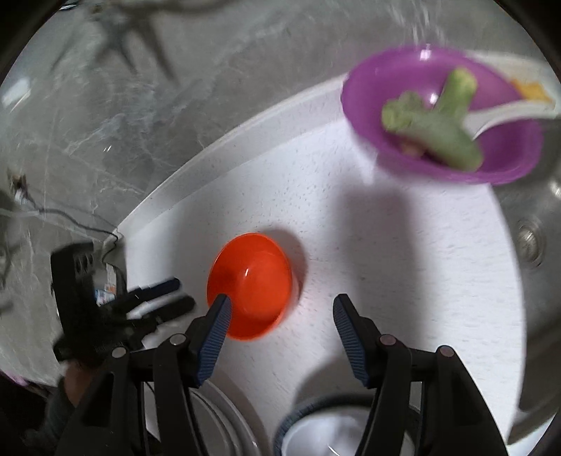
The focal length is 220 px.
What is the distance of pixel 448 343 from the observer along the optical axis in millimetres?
121

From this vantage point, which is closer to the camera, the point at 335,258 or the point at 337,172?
the point at 335,258

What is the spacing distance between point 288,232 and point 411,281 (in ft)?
0.48

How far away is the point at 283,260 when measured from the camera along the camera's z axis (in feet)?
0.74

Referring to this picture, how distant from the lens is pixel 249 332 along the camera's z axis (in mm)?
196

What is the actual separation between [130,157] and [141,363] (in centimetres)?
39.3

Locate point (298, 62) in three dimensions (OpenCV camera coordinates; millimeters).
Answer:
(23, -235, 208)

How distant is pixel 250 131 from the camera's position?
295mm

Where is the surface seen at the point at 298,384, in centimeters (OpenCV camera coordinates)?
(1.7, 13.9, 17.8)

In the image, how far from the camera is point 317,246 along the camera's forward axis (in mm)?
223

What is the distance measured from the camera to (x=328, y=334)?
0.18m

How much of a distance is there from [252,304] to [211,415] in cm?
16.4

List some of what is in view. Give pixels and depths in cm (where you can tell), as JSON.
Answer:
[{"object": "grey marble wall", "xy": [105, 105]}, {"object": "blue patterned plate", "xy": [326, 426]}, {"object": "steel sink", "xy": [533, 246]}, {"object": "purple bowl", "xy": [371, 93], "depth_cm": 18.4}]

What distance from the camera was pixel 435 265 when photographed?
0.495 feet

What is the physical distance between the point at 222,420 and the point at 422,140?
0.37 metres

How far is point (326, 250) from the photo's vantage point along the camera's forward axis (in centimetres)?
21.6

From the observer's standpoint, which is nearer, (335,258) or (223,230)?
(335,258)

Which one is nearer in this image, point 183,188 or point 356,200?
point 356,200
